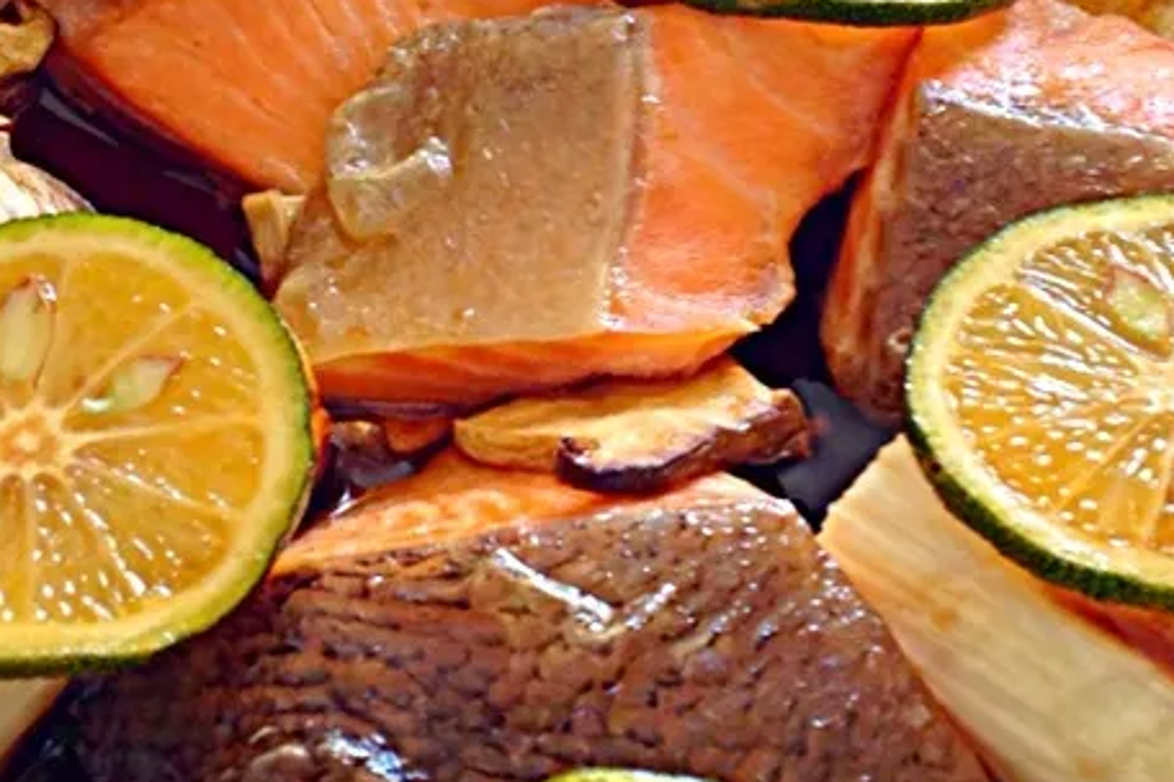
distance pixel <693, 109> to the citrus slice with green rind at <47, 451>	0.067m
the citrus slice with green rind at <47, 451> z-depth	0.322m
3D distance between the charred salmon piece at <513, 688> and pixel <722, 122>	0.061m
